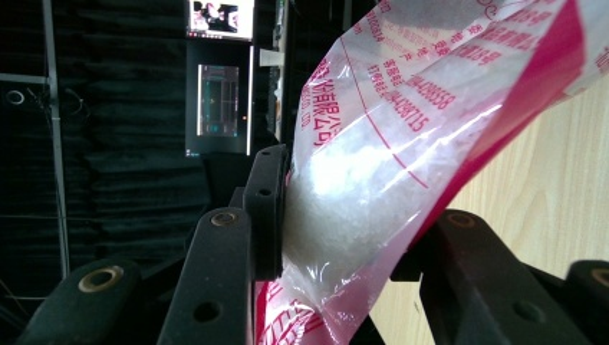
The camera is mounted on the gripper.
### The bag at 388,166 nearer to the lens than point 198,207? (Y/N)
Y

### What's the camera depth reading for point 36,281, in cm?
229.7 centimeters

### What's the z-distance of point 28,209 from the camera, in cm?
218.2 centimeters

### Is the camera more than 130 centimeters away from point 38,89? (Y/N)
Y

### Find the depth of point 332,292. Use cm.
8.2 centimeters

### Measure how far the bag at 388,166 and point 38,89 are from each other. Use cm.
268.3 centimeters

